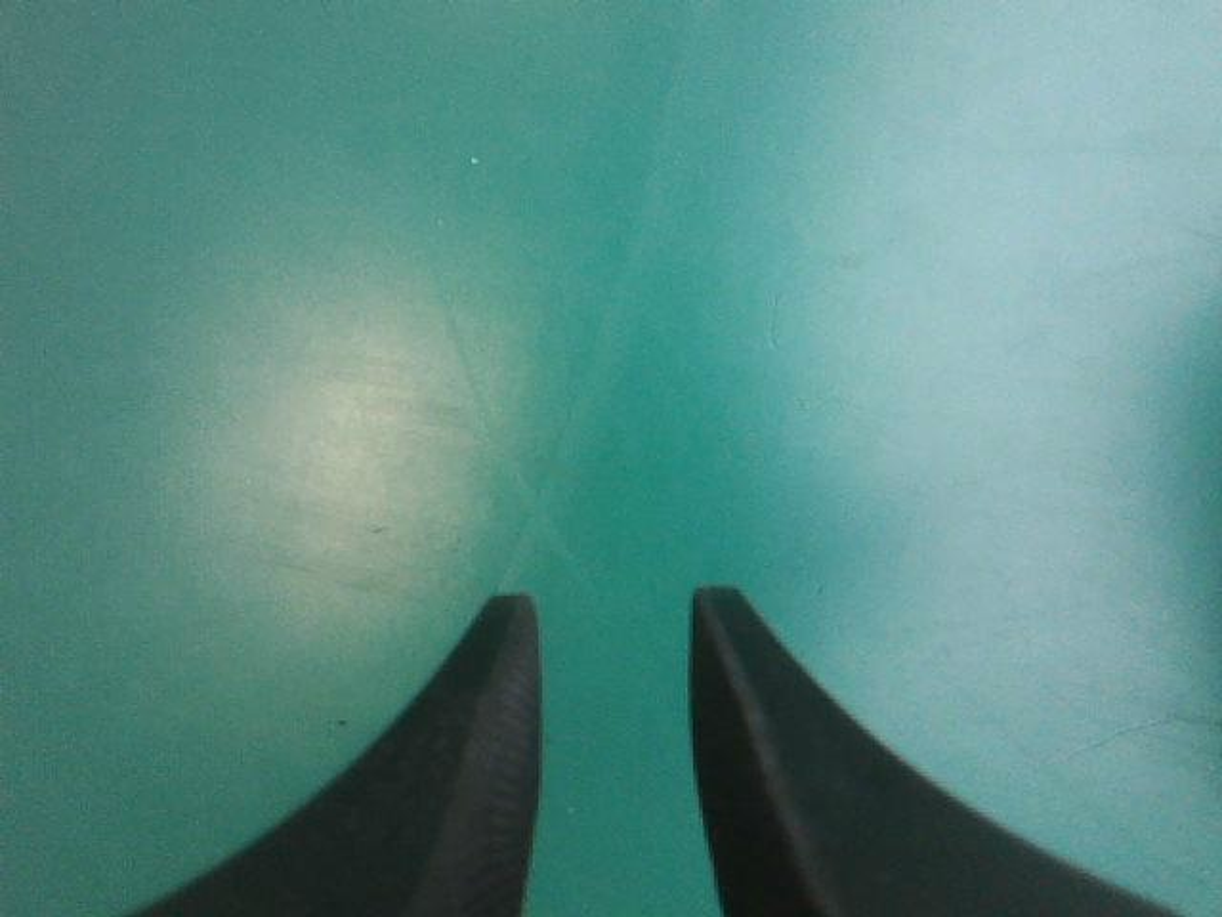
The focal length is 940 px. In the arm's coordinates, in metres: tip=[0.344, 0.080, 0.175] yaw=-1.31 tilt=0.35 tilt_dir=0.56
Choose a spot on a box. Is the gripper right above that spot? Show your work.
Box: at (611, 606)
Where the gripper would land: (656, 536)
Error right in the image ≈ -0.011 m
Error up in the image ≈ -0.017 m
Image right, in the arm's axes = (cos(yaw), sin(yaw)) = (cos(-1.31), sin(-1.31)) = (0.258, -0.966)
Image up, in the arm's axes = (-sin(yaw), cos(yaw)) = (0.966, 0.258)
Move = error right * image right + error up * image up = -0.011 * (0.258, -0.966) + (-0.017) * (0.966, 0.258) = (-0.019, 0.006) m
New position = tip + move = (0.344, 0.080) + (-0.019, 0.006) = (0.325, 0.086) m
Distance to move = sqrt((-0.019)^2 + 0.006^2) = 0.01992 m
Lined up (within 0.02 m)? 0.01992 < 0.02, so yes
